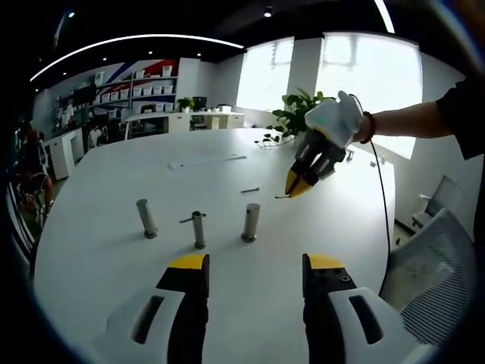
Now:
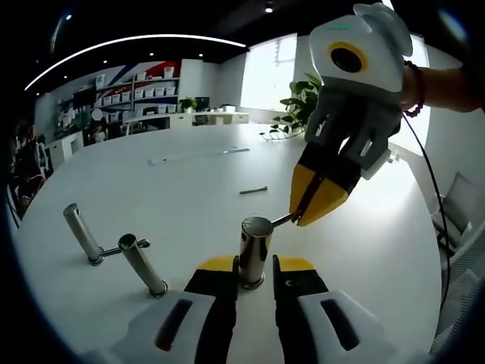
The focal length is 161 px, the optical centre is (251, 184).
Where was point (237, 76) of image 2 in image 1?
[234, 76]
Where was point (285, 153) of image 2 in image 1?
[274, 160]
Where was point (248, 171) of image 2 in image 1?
[246, 176]
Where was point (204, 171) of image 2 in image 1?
[214, 176]
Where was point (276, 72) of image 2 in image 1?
[271, 74]
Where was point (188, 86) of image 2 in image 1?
[185, 85]
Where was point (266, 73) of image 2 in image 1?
[262, 74]
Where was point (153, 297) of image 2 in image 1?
[196, 248]
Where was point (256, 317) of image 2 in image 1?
[252, 256]
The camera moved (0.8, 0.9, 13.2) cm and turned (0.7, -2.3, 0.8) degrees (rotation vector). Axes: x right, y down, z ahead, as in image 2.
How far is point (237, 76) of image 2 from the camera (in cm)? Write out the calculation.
In image 1: (234, 76)
Lens distortion: too large to triangulate
Depth by eye ~ 387.9 cm
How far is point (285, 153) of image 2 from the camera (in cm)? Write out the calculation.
In image 1: (274, 160)
Lens distortion: small
Corrected for the turn = (274, 160) rotated by (-0.7, 2.3, -0.8) degrees = (280, 161)
Disparity in y = 161 - 153 = 8 px, too small to triangulate
Depth by eye ~ 50.0 cm
